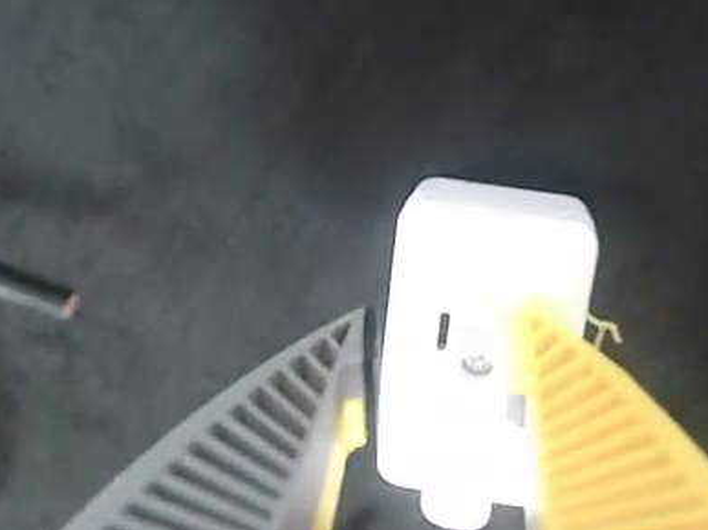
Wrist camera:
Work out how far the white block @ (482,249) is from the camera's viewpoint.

Roughly 11.9 cm

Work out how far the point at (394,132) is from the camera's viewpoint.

Roughly 13.3 cm

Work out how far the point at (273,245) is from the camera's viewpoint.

Roughly 14.4 cm

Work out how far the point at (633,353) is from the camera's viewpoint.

Roughly 14.0 cm

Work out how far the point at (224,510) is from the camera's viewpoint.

Roughly 9.1 cm

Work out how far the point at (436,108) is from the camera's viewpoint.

Roughly 13.0 cm

